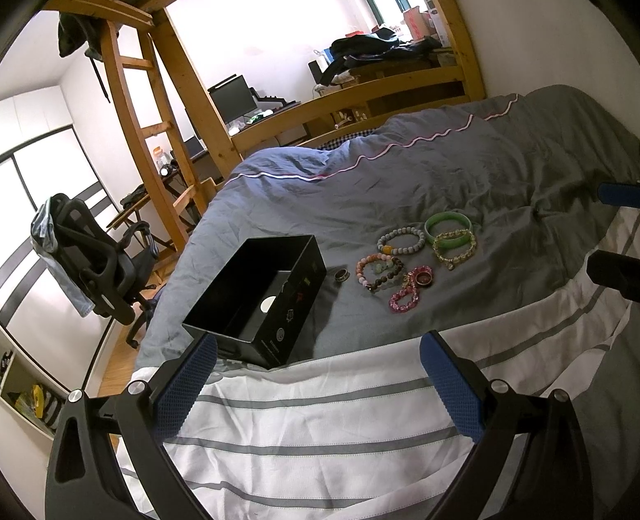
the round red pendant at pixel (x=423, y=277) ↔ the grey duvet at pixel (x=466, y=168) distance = 26.6 centimetres
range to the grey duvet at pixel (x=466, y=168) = 39.6 centimetres
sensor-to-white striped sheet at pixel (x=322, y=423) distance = 19.4 centimetres
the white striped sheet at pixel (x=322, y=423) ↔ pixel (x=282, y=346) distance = 9.8 centimetres
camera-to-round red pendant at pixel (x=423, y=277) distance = 28.8 centimetres
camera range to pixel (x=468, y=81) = 74.3 centimetres
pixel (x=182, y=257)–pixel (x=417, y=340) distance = 43.8 centimetres
